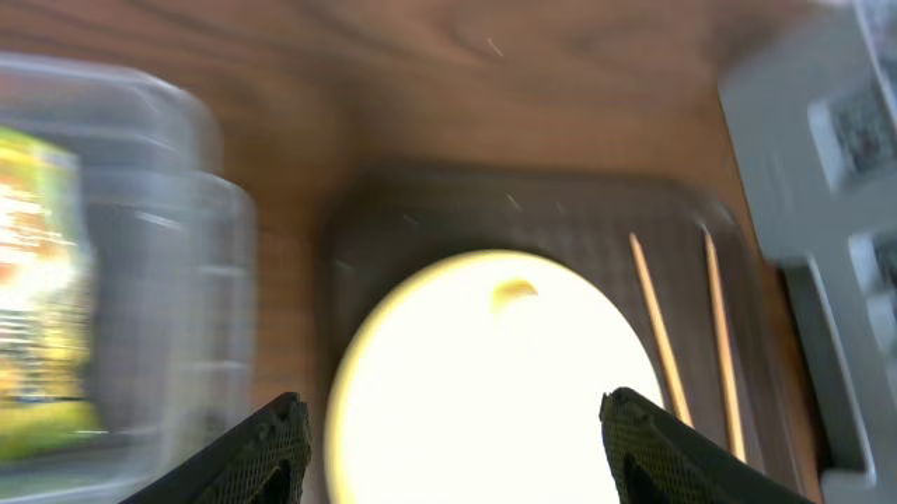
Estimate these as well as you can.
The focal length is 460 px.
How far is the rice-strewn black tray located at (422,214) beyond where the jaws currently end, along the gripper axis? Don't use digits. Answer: one hundred seventy-five millimetres
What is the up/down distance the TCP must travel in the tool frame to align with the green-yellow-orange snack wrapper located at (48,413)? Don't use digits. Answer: sixty-seven millimetres down
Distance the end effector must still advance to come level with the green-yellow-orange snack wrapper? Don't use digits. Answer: sixty-four millimetres
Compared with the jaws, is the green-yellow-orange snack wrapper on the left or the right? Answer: left
